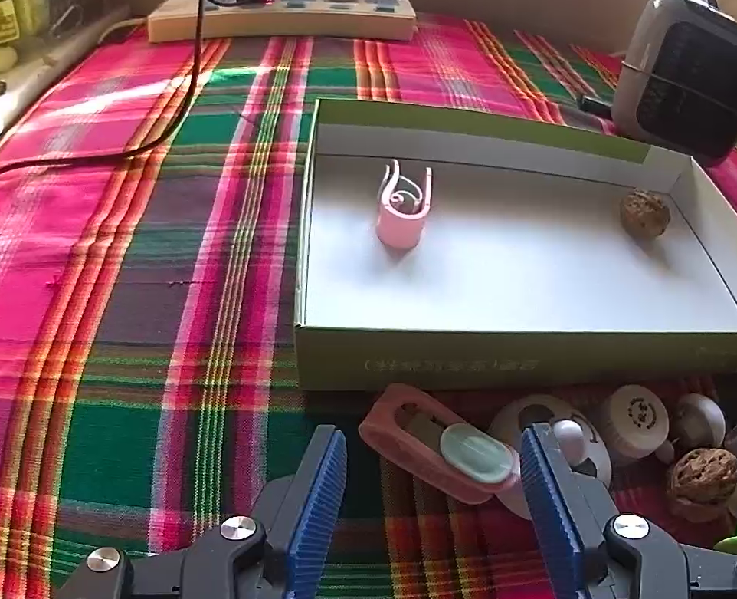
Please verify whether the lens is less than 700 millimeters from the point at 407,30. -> Yes.
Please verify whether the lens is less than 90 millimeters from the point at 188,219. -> No.
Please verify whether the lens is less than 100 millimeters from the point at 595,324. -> No.
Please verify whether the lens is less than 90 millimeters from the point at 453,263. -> No.
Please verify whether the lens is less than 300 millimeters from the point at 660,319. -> Yes.
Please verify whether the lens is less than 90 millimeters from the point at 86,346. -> No.
